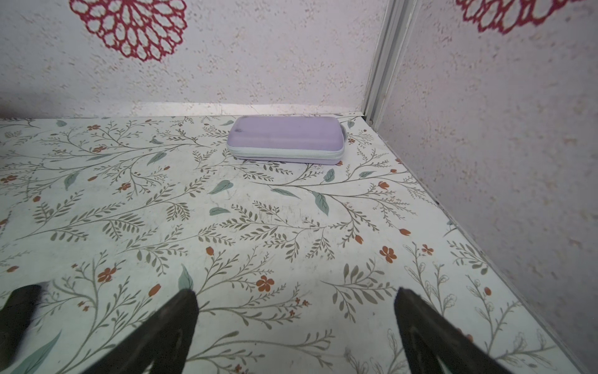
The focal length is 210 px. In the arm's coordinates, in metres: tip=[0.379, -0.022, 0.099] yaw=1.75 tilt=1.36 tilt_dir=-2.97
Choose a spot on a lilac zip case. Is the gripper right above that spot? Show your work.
Lilac zip case: at (285, 140)
Where the gripper would land: (291, 362)
Error right in the image ≈ -0.017 m
Error up in the image ≈ 0.242 m
Image right, in the arm's axes = (cos(yaw), sin(yaw)) = (cos(1.75), sin(1.75)) = (-0.178, 0.984)
Image up, in the arm's axes = (-sin(yaw), cos(yaw)) = (-0.984, -0.178)
Move = error right * image right + error up * image up = -0.017 * (-0.178, 0.984) + 0.242 * (-0.984, -0.178) = (-0.235, -0.060) m
Target = tip + move = (0.379, -0.022) + (-0.235, -0.060) = (0.144, -0.082) m
Distance to move = sqrt((-0.235)^2 + (-0.060)^2) = 0.243 m
Lined up (within 0.02 m)? 0.243 >= 0.02, so no
